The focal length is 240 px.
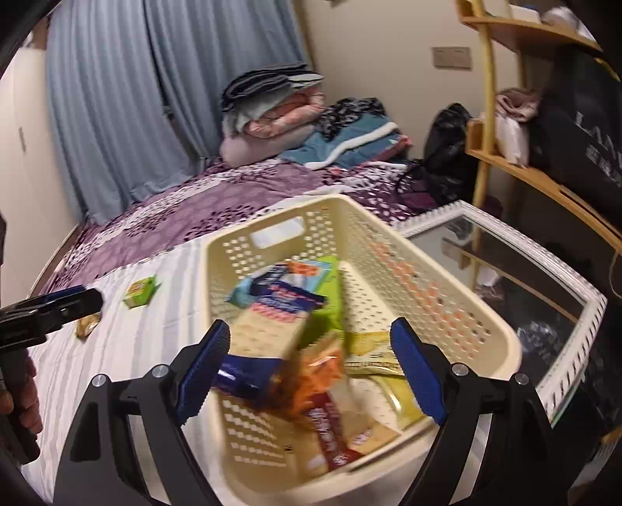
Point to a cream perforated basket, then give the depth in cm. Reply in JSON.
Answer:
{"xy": [439, 288], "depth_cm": 17.1}

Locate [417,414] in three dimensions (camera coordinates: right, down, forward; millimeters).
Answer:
(94, 139, 161)

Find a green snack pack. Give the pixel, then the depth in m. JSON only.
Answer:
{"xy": [141, 292], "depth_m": 0.365}

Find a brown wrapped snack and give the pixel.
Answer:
[87,326]

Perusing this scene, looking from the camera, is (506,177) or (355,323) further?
(506,177)

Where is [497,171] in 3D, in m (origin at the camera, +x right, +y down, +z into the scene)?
(0.618, -0.280, 0.569)

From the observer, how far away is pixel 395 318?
25.8cm

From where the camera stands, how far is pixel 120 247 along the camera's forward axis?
0.801 meters

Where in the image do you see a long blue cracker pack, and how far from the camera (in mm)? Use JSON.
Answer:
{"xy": [273, 323], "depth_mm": 160}

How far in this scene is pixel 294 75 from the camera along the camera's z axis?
97.7 centimetres

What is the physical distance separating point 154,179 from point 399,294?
1588 millimetres

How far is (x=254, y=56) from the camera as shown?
1154mm

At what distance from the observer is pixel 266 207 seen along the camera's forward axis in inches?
31.17

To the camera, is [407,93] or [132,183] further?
[132,183]

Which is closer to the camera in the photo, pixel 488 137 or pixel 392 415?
pixel 392 415

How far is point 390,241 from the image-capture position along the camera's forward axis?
0.736 ft

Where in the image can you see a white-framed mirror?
[517, 288]

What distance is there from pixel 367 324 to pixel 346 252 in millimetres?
117

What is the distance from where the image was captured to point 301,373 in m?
0.138

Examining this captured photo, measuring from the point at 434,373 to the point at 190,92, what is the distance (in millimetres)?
1644

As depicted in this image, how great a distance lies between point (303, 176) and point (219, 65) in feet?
3.616

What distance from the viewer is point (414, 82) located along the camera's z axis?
716 millimetres
